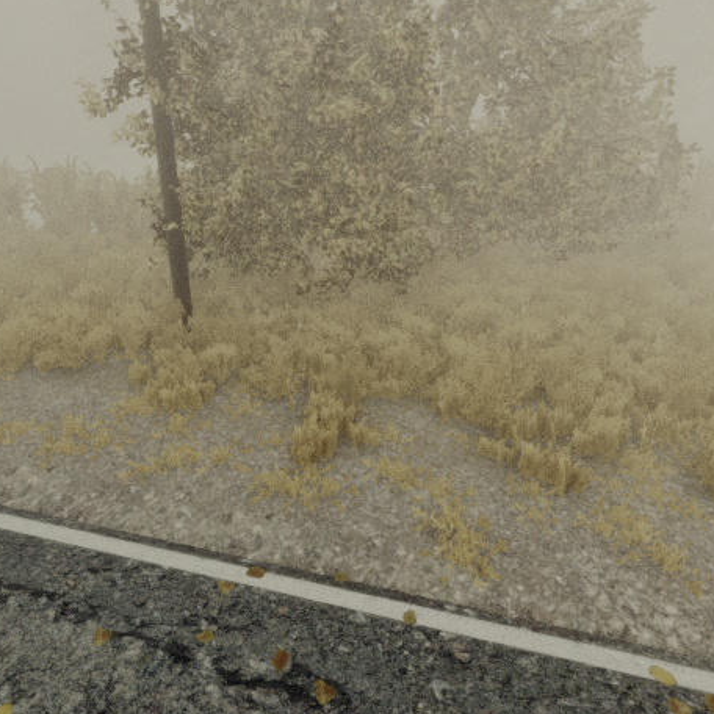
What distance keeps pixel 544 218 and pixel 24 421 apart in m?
9.32

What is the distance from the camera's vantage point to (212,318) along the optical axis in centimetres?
808

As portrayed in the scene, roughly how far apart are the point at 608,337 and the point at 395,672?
6459 millimetres

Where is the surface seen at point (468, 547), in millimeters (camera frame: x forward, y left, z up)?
(4379, -947, -1653)

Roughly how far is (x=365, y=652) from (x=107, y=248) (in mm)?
11964

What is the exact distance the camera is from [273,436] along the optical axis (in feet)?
19.0

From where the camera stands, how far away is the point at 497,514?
4.88 meters

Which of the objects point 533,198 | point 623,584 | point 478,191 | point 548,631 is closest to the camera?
point 548,631

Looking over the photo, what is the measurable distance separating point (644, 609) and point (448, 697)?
1.87 meters

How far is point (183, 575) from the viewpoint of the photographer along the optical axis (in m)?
3.80

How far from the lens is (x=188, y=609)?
352cm

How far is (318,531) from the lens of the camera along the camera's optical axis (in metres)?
4.51

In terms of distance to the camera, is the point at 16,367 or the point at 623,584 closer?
the point at 623,584

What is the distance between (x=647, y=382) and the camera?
7.04m

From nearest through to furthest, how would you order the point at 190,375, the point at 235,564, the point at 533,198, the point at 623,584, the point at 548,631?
the point at 548,631 → the point at 235,564 → the point at 623,584 → the point at 190,375 → the point at 533,198

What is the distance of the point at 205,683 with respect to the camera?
3048 mm

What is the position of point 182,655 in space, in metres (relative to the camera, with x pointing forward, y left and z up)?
(3.20, 1.19, -2.03)

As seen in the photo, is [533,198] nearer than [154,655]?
No

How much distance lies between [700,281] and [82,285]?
1237 centimetres

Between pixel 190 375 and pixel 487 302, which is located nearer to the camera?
pixel 190 375

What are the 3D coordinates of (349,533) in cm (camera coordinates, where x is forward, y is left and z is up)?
(453, 8, -162)

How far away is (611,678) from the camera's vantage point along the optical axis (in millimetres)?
3379

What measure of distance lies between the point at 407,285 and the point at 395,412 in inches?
141
